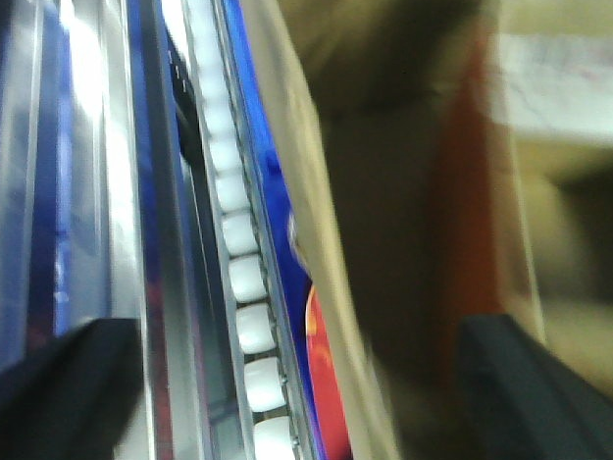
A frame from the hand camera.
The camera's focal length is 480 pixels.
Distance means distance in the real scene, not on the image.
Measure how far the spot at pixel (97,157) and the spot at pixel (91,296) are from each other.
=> Best guess: 106 millimetres.
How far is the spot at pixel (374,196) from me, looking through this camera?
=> Roughly 332 millimetres from the viewpoint.
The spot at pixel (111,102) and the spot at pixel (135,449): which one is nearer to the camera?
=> The spot at pixel (135,449).
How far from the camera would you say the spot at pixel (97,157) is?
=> Close to 348 millimetres.
